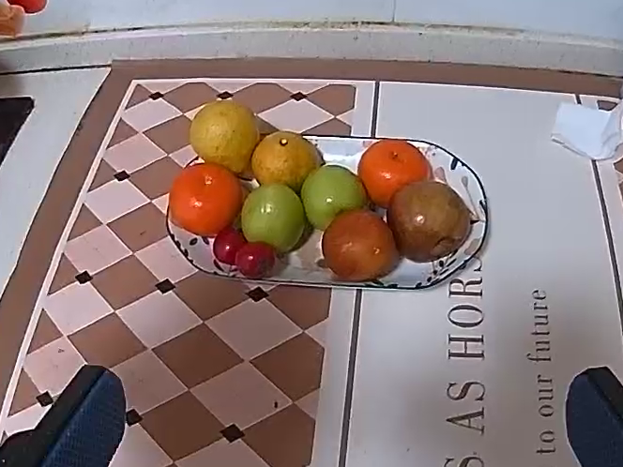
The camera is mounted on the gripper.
1. How far back from the lens is the checkered mat seen at 198,372? In meters, please.
About 0.427 meters.
2. 0.03 meters of clearance, enough for the reddish-brown fruit seen at 359,246?
Nope.
3. Using depth, how far is the orange seen at 207,199 from the reddish-brown fruit seen at 359,246? In meters, please.
About 0.133 meters.
4. In three-dimensional space, how far apart are the brown fruit seen at 428,219 and the yellow citrus seen at 223,135? In meters, please.
About 0.185 meters.
5. To grasp the orange seen at 207,199, what opening width is needed? In meters, please.
About 0.061 meters.
6. Let me check the distance from the checkered mat seen at 198,372 to the smaller yellow-orange fruit seen at 287,161. In meters, please.
About 0.186 meters.
